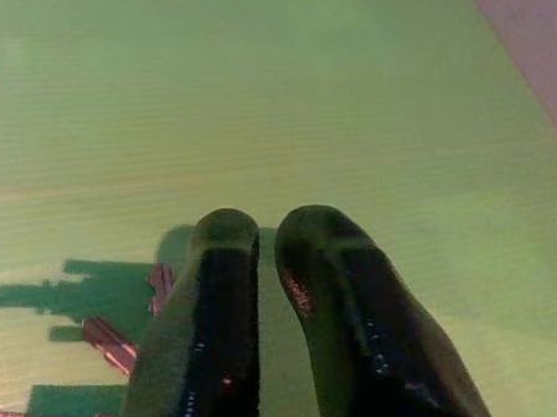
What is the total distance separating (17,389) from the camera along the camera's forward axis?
0.346ft

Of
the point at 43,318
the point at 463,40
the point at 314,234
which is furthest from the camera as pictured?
the point at 463,40

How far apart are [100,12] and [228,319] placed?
0.133 metres

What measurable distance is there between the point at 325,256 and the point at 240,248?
0.046 feet

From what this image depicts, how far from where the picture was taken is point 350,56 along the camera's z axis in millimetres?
184

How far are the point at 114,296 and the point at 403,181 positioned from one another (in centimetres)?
10.0

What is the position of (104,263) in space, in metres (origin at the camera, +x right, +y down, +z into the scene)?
(-0.045, 0.014, 0.124)

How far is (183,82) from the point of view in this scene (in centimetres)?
15.7

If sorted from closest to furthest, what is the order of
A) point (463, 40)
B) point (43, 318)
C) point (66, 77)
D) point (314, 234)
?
1. point (314, 234)
2. point (43, 318)
3. point (66, 77)
4. point (463, 40)

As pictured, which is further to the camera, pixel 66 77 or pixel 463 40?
pixel 463 40

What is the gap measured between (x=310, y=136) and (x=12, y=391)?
4.41 inches

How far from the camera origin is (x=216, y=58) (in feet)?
0.542

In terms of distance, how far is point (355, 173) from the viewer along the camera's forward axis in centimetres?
16.3

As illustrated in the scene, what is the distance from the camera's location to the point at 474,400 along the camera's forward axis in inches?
2.57

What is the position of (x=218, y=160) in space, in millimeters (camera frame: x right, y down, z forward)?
(-18, -14, 149)

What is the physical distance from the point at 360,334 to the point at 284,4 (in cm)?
15.0

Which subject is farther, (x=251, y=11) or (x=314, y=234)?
(x=251, y=11)

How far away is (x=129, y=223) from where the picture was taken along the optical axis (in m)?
0.131

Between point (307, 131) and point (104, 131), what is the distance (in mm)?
65

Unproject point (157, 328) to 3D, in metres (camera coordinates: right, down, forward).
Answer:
(-0.017, 0.017, 0.068)

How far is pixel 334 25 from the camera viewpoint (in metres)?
0.187

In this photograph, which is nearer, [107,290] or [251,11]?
[107,290]

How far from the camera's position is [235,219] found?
0.101 m
